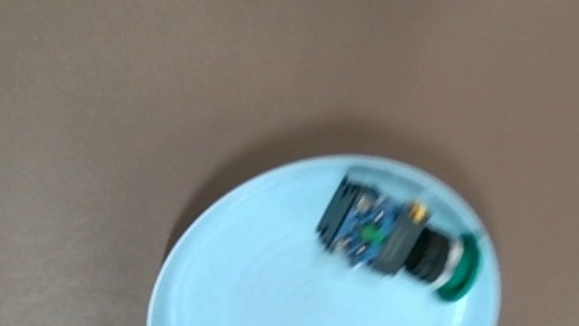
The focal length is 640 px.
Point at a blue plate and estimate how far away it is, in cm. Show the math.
Location: (247, 280)
Opposite edges: (152, 299), (499, 299)
Span in pixels = 499 - 152 = 347 px
Physical span ~ 18.0 cm
Distance = focal length * physical span / span in pixels = 640 * 18.0 / 347 = 33.2 cm
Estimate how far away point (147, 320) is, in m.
0.302
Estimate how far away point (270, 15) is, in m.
0.277
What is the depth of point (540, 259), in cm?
36.6
